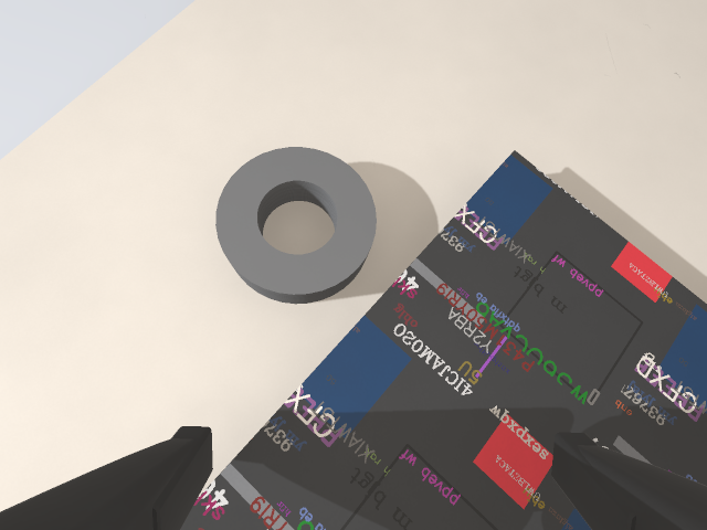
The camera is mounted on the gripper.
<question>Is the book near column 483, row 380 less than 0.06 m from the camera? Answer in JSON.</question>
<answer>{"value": false}</answer>
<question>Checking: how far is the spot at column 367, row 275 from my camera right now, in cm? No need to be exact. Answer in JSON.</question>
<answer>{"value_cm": 17}</answer>
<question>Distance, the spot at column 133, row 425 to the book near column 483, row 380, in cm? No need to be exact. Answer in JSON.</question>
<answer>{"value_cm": 13}</answer>
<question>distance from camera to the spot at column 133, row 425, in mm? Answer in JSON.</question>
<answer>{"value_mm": 147}</answer>
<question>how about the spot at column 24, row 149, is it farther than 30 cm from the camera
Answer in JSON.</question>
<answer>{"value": false}</answer>
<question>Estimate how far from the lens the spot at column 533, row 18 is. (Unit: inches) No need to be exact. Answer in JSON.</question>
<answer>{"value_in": 9}</answer>
